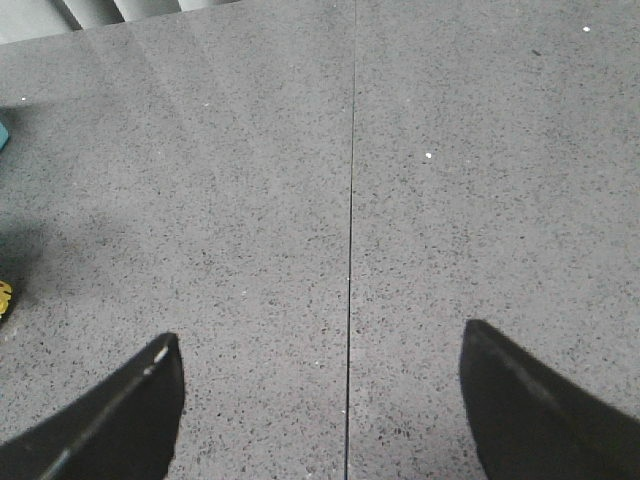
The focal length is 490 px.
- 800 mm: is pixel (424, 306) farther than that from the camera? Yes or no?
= No.
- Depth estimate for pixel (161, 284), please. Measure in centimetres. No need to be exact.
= 38
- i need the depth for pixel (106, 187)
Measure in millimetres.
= 463
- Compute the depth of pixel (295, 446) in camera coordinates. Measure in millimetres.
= 290
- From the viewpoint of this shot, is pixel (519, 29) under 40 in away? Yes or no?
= Yes.
